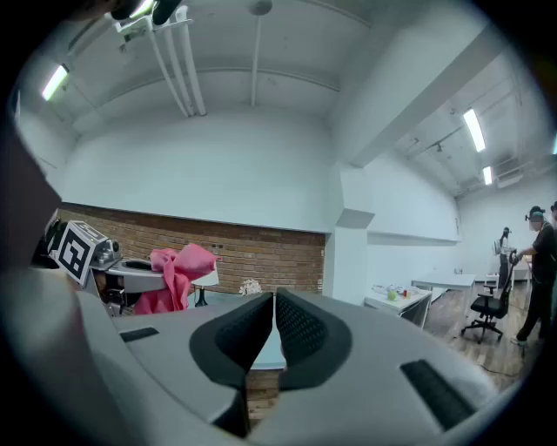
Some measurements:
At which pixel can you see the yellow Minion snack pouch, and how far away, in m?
I can't tell, because I don't see any yellow Minion snack pouch.
Can the camera see the pink cloth right now? Answer yes or no.
yes
Depth estimate for point [393, 205], please. Give it in m. Use a full sentence.
The distance between the lens and point [393, 205] is 1.46 meters.
Please report the distance between the lens and point [207, 206]. Give it in m. Use a full sentence.
In this image, the depth of point [207, 206] is roughly 1.07 meters.
